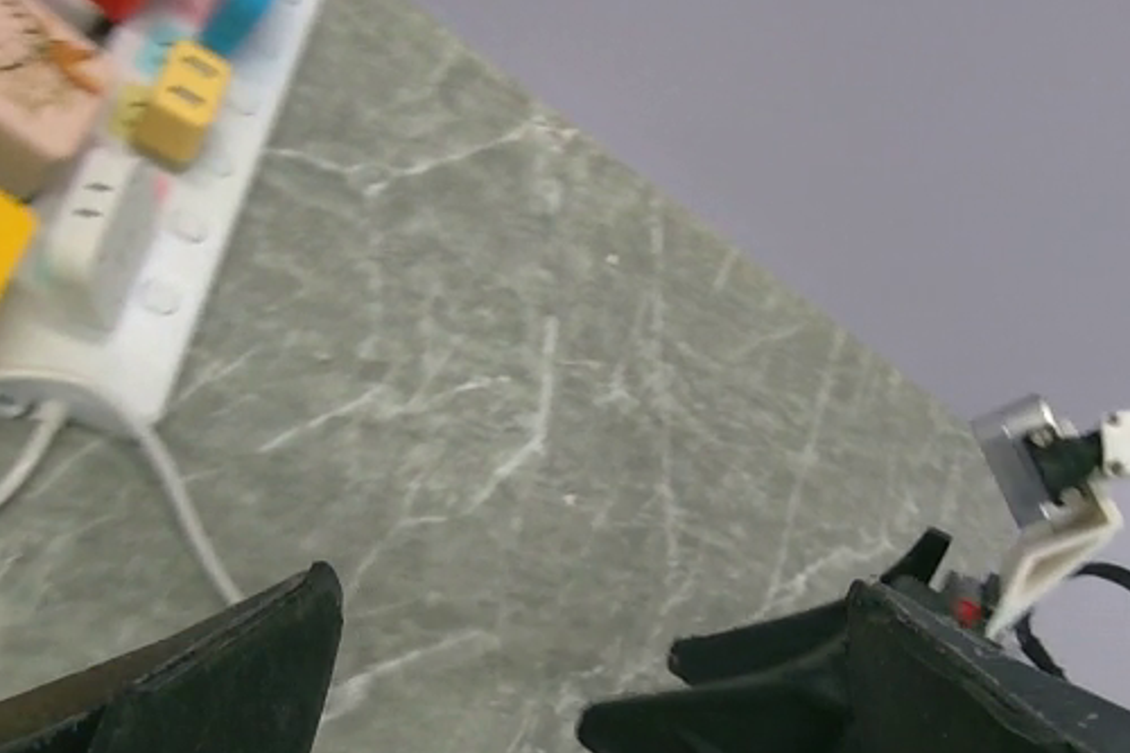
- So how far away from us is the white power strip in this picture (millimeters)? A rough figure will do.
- Its depth is about 390 mm.
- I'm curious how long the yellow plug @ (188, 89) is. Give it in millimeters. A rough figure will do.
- It's 54 mm long.
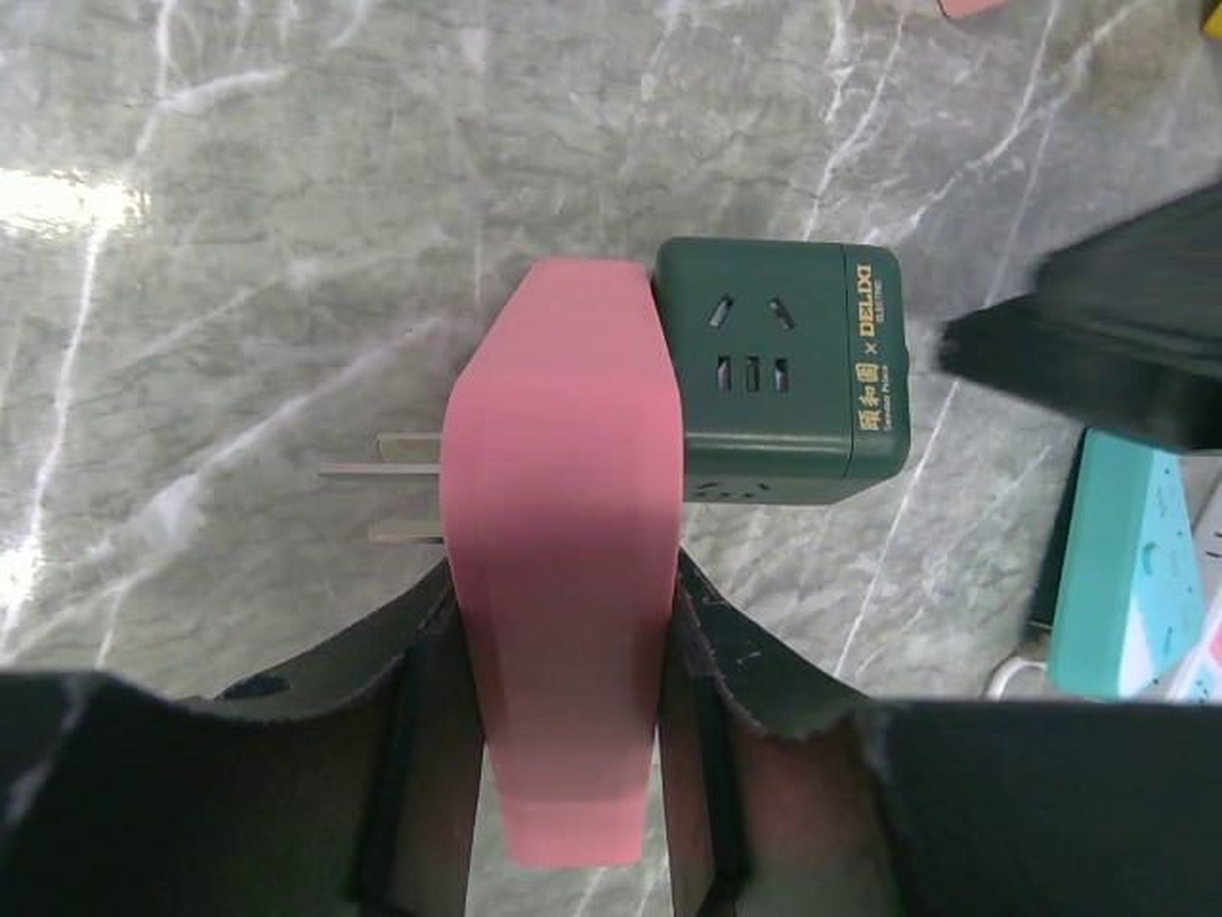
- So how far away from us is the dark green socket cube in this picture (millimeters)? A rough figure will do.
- Its depth is about 166 mm.
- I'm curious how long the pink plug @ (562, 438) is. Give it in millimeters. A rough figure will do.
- It's 141 mm long.
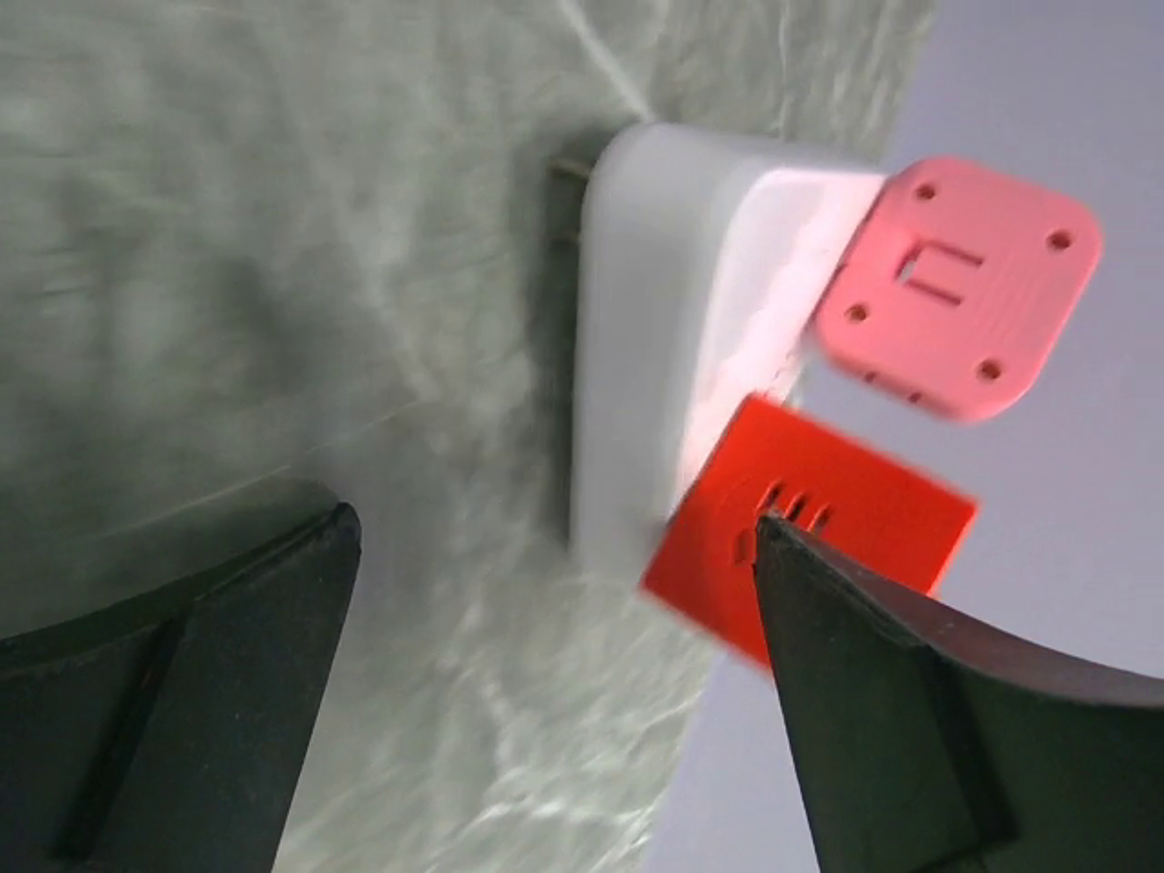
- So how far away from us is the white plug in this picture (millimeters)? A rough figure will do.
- Its depth is about 129 mm.
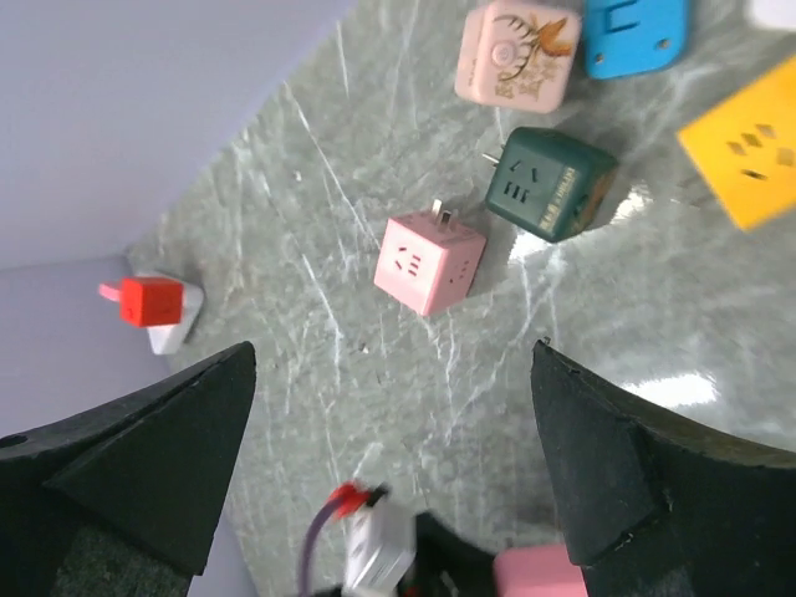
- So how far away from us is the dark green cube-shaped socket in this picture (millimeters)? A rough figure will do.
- Its depth is about 291 mm.
